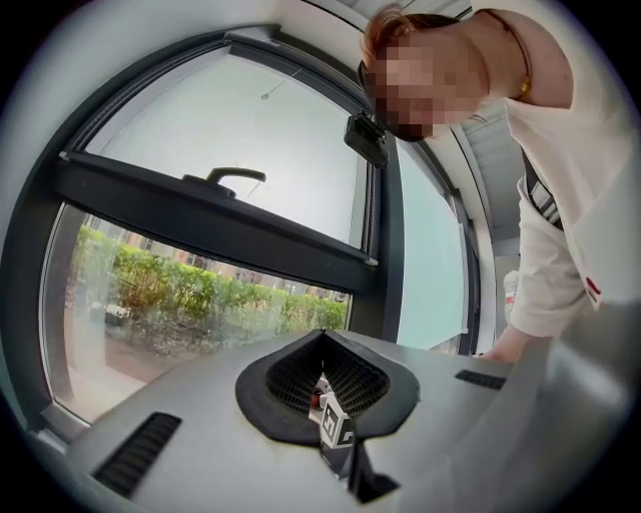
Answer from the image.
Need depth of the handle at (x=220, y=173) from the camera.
10.0 inches

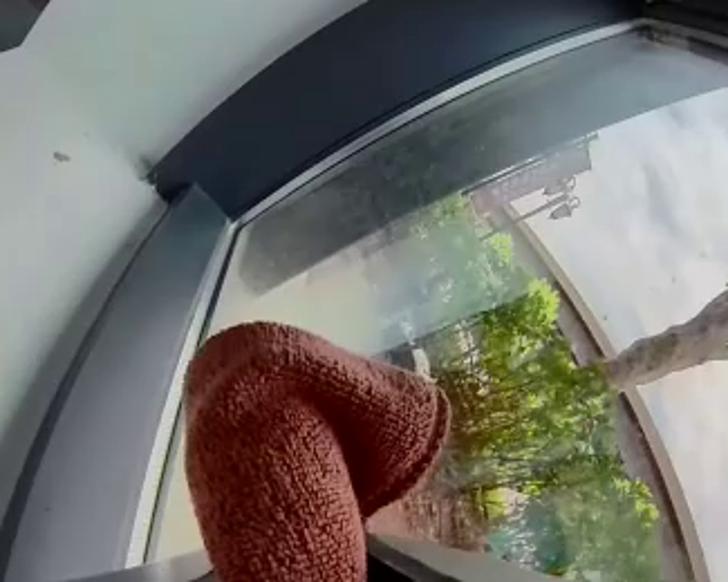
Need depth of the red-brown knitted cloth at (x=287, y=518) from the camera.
2.3 inches

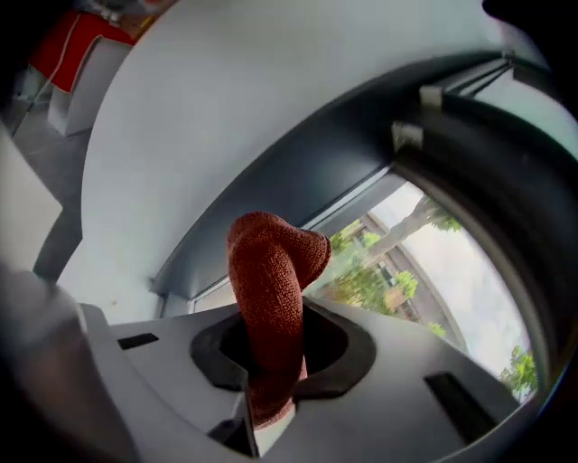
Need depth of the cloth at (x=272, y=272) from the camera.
2.7 inches

